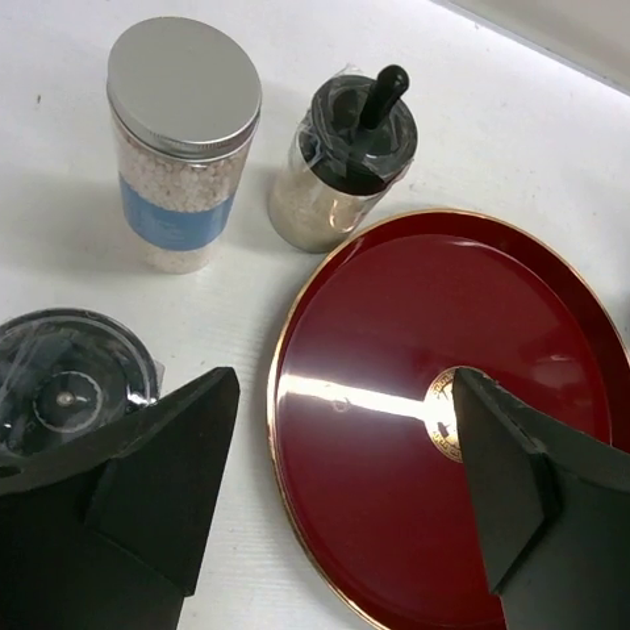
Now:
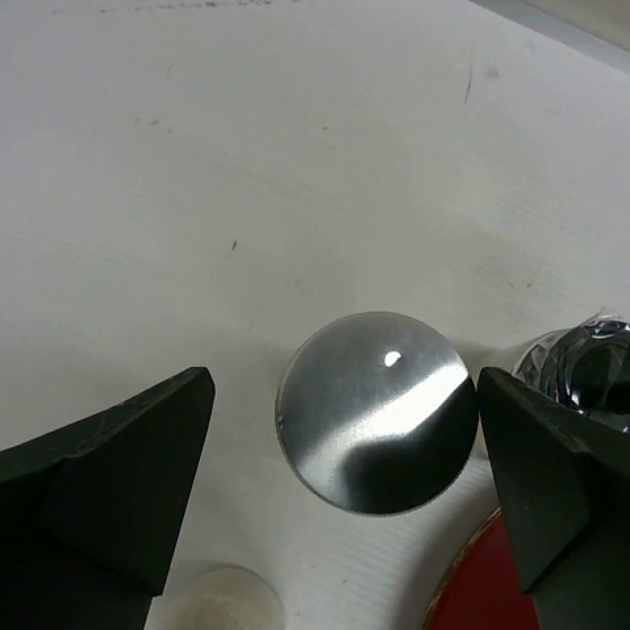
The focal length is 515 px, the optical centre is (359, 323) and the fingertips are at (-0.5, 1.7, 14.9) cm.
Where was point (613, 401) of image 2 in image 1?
[363, 121]
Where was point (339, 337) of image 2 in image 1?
[151, 28]
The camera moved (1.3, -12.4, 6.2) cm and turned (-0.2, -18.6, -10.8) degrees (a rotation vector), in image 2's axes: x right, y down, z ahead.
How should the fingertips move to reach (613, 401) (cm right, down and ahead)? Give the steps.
In image 1: (363, 121)
Lens distortion: small
Corrected for the turn = (363, 121) rotated by (0.2, 18.6, 10.8) degrees = (578, 126)
Disparity in y = 126 - 401 = -275 px
Pixels from centre = 126 - 323 = -197 px
Depth = (focal length * move down - pixels from centre * move ahead) / disparity = (515 * (-12.4) - (-197) * 6.2) / (-275) = (-6386 - (-1221.4)) / (-275) = -5164.6 / (-275) = 18.8 cm
Right of the camera = (x - centre x) * depth / focal length = (613 - 359) * 18.8 / 515 = 9.3 cm
Down from the camera = (y - centre y) * depth / focal length = (401 - 323) * 18.8 / 515 = 2.8 cm
Offset = (right, down, depth) - fingertips = (9.3, 2.8, 18.8) - (-0.5, 1.7, 14.9) = (9.8, 1.1, 3.9) cm
Between the fingers? no
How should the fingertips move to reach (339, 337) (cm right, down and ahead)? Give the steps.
In image 1: (151, 28)
Lens distortion: small
Corrected for the turn = (151, 28) rotated by (0.2, 18.6, 10.8) degrees = (382, 25)
Disparity in y = 25 - 337 = -312 px
Pixels from centre = 25 - 323 = -298 px
Depth = (focal length * move down - pixels from centre * move ahead) / disparity = (515 * (-12.4) - (-298) * 6.2) / (-312) = (-6386 - (-1847.6)) / (-312) = -4538.4 / (-312) = 14.5 cm
Right of the camera = (x - centre x) * depth / focal length = (339 - 359) * 14.5 / 515 = -0.6 cm
Down from the camera = (y - centre y) * depth / focal length = (337 - 323) * 14.5 / 515 = 0.4 cm
Offset = (right, down, depth) - fingertips = (-0.6, 0.4, 14.5) - (-0.5, 1.7, 14.9) = (-0.1, -1.3, -0.4) cm
Between the fingers? maybe
